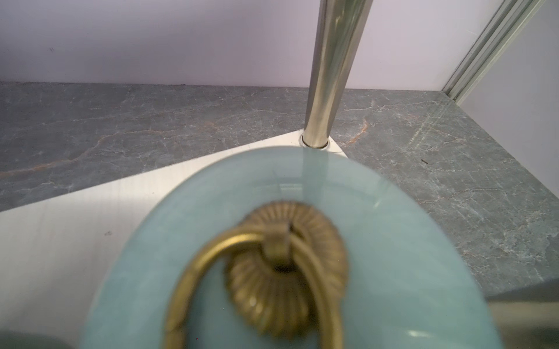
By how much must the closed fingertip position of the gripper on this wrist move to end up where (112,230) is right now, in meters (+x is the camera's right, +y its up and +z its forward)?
(-0.114, 0.012, 0.036)

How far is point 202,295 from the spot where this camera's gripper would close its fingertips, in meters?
0.047

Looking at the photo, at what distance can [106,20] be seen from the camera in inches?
11.62

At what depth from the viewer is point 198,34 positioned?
0.322 metres

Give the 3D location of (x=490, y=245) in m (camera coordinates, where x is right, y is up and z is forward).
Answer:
(0.234, -0.079, 0.218)

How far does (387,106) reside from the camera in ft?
1.239

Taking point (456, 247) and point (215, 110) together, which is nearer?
point (456, 247)

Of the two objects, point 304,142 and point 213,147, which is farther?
point 213,147

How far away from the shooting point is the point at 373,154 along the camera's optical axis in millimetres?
292

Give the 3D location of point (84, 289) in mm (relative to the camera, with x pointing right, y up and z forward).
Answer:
(-111, -63, 111)

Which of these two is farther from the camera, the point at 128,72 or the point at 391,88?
the point at 391,88

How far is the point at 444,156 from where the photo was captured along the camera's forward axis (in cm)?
30.3

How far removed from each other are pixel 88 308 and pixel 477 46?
2.112ft

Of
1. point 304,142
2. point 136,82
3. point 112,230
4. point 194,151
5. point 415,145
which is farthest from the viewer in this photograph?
point 136,82

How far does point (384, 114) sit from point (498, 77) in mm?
241

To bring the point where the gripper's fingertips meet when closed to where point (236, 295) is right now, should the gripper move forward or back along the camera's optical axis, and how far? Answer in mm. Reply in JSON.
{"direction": "back", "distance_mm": 35}

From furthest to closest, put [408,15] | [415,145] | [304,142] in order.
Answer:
[408,15]
[415,145]
[304,142]

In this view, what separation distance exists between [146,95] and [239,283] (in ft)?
1.258

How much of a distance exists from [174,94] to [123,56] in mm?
99

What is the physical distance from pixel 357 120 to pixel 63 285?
37.2cm

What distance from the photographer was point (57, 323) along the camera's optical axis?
101 mm

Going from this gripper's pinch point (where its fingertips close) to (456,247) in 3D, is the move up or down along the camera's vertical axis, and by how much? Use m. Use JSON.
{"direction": "down", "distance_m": 0.028}

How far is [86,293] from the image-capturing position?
110 mm

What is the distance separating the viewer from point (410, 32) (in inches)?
14.07

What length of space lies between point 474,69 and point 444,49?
0.079 m

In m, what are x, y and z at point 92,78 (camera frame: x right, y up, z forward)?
(-0.339, 0.154, 0.351)

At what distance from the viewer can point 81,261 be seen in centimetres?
11.9
